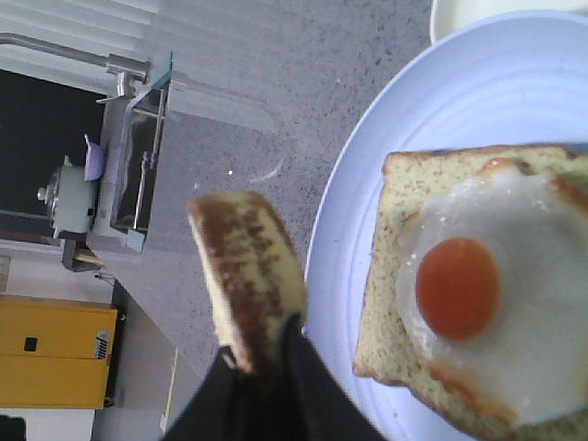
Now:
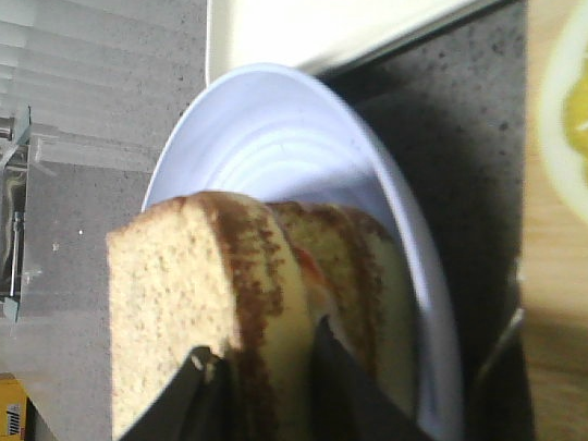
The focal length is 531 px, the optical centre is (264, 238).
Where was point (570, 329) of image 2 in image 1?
out of view
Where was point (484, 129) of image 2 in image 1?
out of view
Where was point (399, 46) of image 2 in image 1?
out of view
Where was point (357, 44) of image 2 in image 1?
out of view
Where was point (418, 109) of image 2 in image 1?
out of view
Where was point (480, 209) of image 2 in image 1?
out of view
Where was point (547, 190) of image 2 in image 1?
out of view
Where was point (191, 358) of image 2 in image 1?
on the gripper
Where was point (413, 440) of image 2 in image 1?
on the gripper
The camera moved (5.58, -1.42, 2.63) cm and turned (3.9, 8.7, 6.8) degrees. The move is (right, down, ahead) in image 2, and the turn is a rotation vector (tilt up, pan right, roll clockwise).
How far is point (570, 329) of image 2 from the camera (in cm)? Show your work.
Same point in image 1: out of view, so can't triangulate
Depth by eye ≈ 8.5 cm
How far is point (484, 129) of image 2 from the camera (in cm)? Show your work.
Same point in image 1: out of view, so can't triangulate
Depth by eye ≈ 14.3 cm
